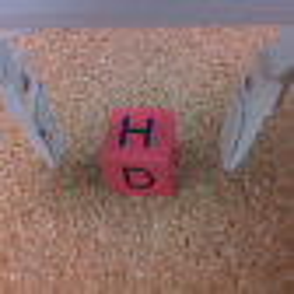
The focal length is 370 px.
### Any idea how wide the pink block is?
3.5 cm.

